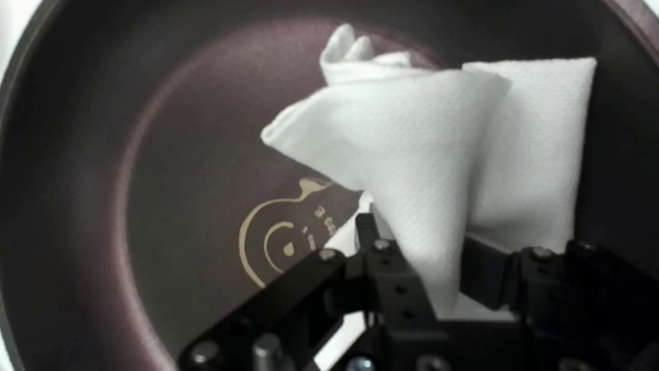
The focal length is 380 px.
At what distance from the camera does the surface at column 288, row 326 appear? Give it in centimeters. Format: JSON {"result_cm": 9.5}
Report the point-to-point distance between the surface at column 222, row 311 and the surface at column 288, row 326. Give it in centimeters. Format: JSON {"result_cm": 13.7}
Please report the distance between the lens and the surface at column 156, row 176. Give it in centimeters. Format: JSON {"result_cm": 21.9}
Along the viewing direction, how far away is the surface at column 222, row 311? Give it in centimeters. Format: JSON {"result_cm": 21.7}
